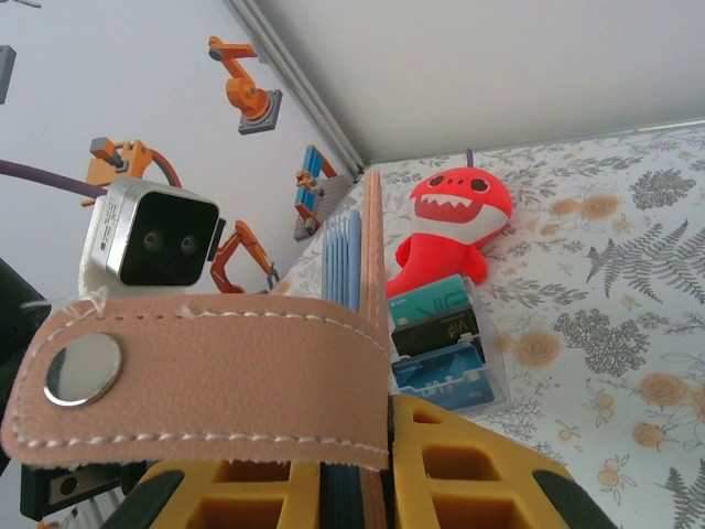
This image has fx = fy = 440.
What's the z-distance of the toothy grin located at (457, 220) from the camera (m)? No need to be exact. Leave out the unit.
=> 0.51
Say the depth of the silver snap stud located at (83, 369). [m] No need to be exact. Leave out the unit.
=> 0.05
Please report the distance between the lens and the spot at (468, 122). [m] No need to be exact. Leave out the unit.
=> 0.76
